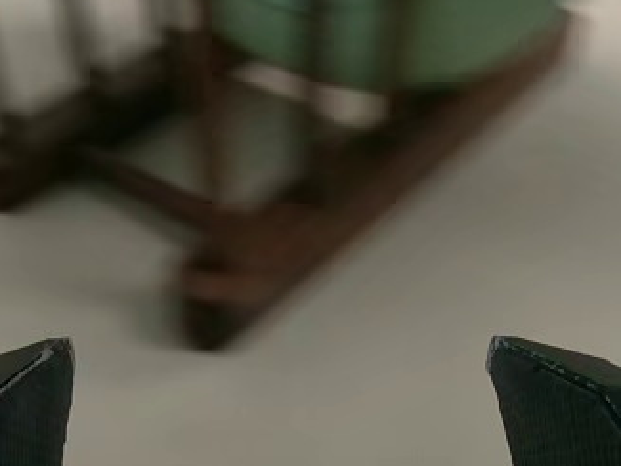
**Question:** depth from camera for pixel [178, 27]
A rough figure will do.
**Answer:** 0.28 metres

**Question:** Tell me the distance from the viewpoint to pixel [570, 44]. A rough figure will do.
**Answer:** 0.31 metres

**Question:** How much distance separates the camera from pixel [484, 134]? A rough figure will do.
**Answer:** 0.28 metres

**Question:** Could you estimate how far pixel [469, 144] is from the camera? A rough figure will do.
**Answer:** 0.27 metres

